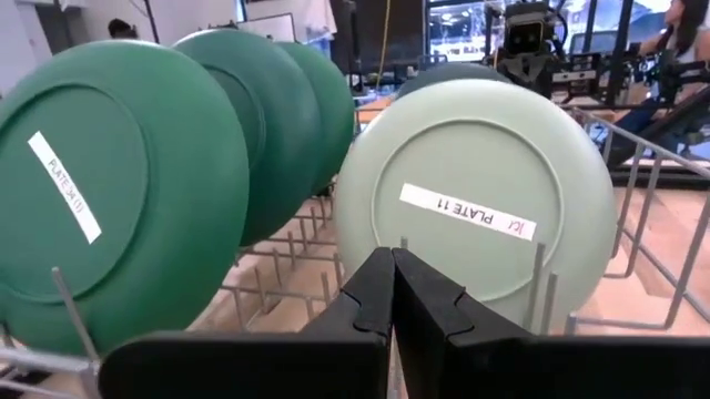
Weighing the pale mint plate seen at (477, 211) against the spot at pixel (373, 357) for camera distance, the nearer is the spot at pixel (373, 357).
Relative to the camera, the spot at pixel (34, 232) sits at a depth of 22 centimetres.
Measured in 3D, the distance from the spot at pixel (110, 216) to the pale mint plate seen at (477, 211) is 22 centimetres.
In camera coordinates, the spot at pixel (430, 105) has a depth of 23 centimetres.
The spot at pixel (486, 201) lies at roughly 22 centimetres from the camera.
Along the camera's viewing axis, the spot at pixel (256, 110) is 35 centimetres out.
